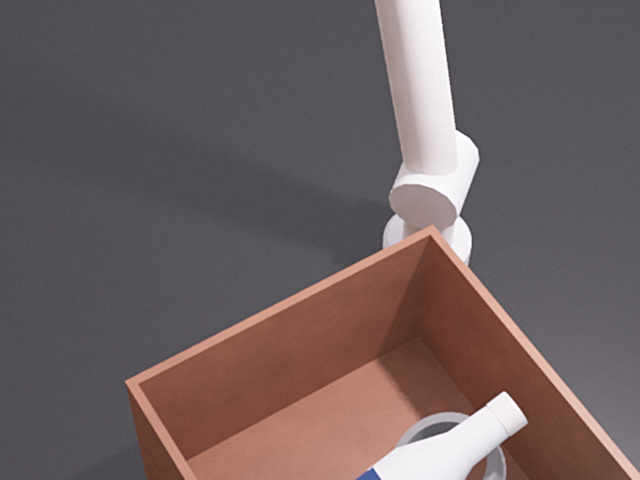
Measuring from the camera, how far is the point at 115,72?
60.08 inches

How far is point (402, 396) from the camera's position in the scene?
50.43 inches

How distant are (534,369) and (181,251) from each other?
0.422m

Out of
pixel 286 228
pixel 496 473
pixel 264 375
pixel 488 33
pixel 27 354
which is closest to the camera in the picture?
pixel 496 473

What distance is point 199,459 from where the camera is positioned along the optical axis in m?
1.242

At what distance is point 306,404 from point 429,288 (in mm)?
161

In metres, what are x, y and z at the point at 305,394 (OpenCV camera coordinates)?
(-0.014, 0.144, 1.276)

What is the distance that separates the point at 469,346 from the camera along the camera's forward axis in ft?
3.997

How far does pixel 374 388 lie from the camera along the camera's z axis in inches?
50.63

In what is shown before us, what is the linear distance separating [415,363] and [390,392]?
0.132 ft

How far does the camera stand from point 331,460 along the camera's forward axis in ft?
4.074

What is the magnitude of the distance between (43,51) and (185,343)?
428 mm

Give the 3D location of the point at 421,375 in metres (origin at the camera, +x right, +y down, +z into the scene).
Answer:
(0.096, 0.129, 1.294)

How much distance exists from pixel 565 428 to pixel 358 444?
0.217m

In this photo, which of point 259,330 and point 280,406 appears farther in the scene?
point 280,406

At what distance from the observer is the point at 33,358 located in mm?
1307

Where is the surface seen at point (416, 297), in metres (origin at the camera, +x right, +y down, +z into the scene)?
(0.089, 0.053, 1.258)

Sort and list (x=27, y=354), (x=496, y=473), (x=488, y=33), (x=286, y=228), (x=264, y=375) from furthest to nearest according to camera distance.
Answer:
(x=488, y=33) > (x=286, y=228) > (x=27, y=354) > (x=264, y=375) > (x=496, y=473)

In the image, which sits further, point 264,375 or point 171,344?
point 171,344

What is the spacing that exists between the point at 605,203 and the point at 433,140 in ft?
0.982

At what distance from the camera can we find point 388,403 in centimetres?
127.6

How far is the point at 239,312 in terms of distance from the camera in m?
1.339
